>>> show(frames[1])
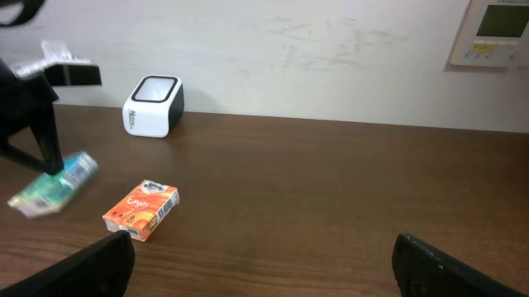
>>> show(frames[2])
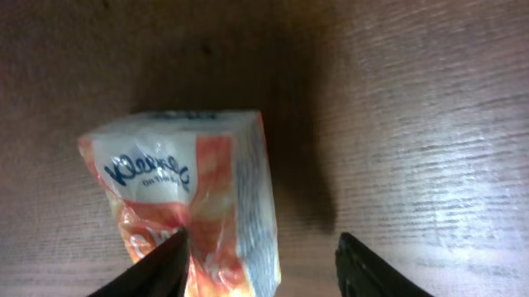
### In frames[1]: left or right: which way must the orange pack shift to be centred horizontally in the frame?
Right.

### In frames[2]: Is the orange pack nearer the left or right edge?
Left.

